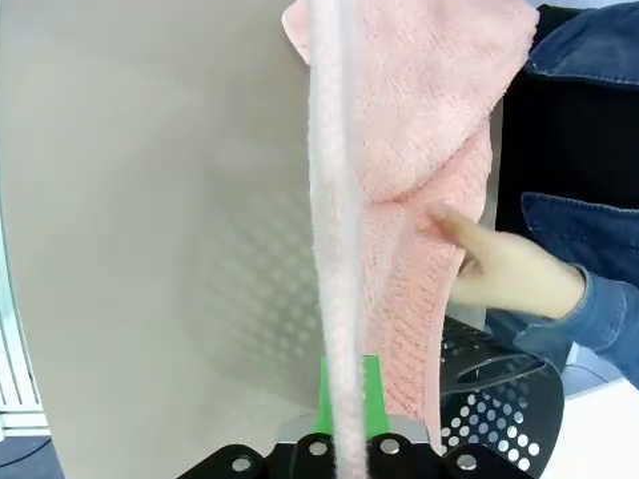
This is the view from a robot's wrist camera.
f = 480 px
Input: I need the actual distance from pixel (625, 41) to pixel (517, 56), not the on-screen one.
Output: It's about 11.9cm.
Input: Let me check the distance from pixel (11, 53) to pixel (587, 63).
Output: approx 60.7cm
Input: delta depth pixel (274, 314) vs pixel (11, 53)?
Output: Pixel (274, 314) sits 14.9cm further back.
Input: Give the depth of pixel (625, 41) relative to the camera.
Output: That's 39.1cm.
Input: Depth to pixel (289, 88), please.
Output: Roughly 50.3cm.
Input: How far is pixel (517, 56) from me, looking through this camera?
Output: Roughly 44.1cm from the viewpoint.
